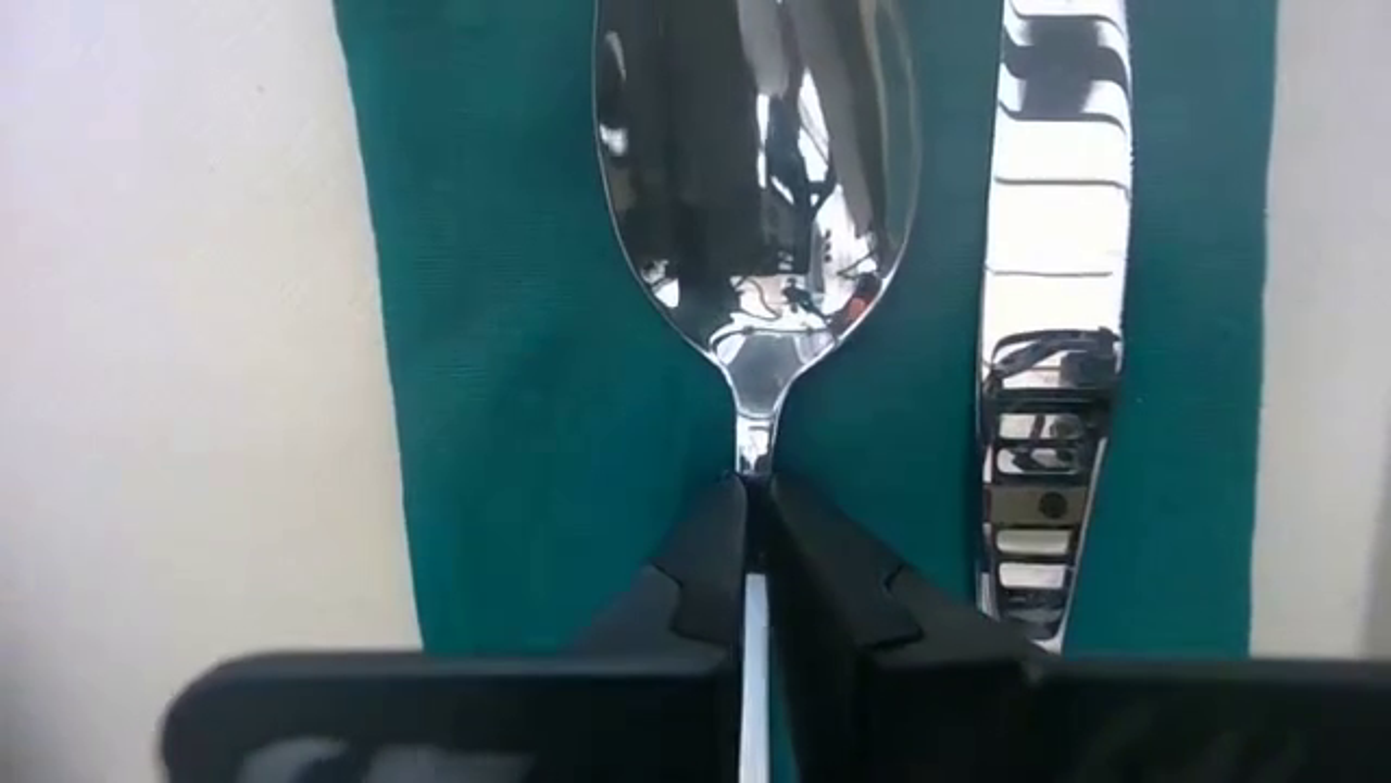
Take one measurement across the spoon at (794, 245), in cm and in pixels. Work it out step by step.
Actual size ≈ 3.8 cm
Edges: (624, 245), (903, 245)
Apparent size = 903 - 624 = 279 px
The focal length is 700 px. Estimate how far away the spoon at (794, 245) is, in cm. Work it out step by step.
Distance from the camera = focal length × actual size / apparent size = 700 × 3.8 / 279 = 9.5 cm
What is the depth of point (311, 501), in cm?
11.5
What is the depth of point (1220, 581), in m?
0.101
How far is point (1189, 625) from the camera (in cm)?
10.3
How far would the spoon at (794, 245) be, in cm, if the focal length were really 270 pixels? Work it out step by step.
Distance from the camera = focal length × actual size / apparent size = 270 × 3.8 / 279 = 3.7 cm
